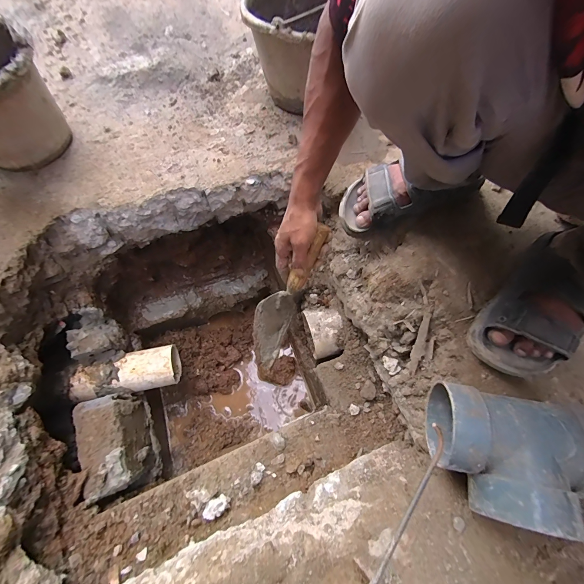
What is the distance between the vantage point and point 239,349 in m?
0.85

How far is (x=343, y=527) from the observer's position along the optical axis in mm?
361

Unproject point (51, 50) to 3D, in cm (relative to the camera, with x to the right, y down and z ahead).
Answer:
(-62.0, -62.1, 74.8)

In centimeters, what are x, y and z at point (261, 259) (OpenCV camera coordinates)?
(-8.5, -9.0, 80.7)

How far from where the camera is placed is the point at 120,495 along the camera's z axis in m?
0.53

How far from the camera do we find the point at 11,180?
0.56 metres

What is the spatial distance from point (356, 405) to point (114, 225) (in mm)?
575

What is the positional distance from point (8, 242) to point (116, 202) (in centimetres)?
18.8

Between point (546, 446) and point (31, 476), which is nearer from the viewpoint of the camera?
point (546, 446)

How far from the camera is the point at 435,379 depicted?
0.44m

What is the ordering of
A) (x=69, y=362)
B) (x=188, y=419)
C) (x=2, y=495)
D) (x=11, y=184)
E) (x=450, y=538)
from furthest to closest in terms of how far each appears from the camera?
(x=188, y=419) → (x=69, y=362) → (x=11, y=184) → (x=2, y=495) → (x=450, y=538)

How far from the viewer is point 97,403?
544mm

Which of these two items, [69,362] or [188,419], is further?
[188,419]

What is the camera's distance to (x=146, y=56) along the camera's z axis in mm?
727

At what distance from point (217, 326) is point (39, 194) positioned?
0.51 meters

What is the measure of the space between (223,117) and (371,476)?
730 millimetres

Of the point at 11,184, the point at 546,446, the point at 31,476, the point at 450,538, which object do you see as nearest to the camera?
the point at 546,446

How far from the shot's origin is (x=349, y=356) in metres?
0.58

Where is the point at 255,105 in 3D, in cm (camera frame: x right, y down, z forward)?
(-8.3, -41.9, 65.4)

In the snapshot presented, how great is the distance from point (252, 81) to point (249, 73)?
0.096ft

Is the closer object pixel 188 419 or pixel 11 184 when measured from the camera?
pixel 11 184

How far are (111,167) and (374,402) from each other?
0.68m

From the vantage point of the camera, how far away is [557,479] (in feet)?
0.93
